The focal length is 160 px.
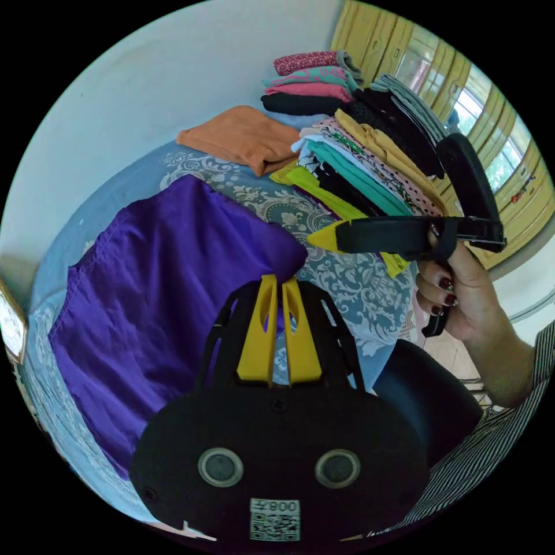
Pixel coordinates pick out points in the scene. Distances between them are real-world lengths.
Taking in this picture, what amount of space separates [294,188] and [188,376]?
536mm

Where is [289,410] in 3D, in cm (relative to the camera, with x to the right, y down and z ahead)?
(0.4, 4.3, 4.5)

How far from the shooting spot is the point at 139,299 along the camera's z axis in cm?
25.5

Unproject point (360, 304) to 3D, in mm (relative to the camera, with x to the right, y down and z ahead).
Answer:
(186, 49, 341)

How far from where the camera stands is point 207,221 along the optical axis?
0.34m

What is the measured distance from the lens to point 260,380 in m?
0.06

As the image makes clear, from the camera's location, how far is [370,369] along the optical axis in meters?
0.29

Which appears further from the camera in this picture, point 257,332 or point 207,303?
point 207,303

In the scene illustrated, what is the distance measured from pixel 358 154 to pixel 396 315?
1.319 ft

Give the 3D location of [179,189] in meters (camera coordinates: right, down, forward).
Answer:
(-0.281, -0.263, 0.368)

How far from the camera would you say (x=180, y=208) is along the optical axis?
34.8 centimetres

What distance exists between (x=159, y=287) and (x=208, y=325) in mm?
130

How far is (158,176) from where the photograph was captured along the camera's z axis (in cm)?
41.0

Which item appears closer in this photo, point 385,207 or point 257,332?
point 257,332

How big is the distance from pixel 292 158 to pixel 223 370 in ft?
1.95

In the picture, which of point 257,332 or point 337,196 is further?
point 337,196

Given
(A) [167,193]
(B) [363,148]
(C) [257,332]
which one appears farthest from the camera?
(A) [167,193]

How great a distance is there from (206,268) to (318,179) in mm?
376

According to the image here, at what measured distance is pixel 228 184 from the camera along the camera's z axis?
0.42 metres

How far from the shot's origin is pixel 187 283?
29.3 cm

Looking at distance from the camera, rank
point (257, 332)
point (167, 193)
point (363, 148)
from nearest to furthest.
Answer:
point (257, 332)
point (363, 148)
point (167, 193)

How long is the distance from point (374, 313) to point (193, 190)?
0.55 meters

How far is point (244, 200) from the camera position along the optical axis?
0.41m
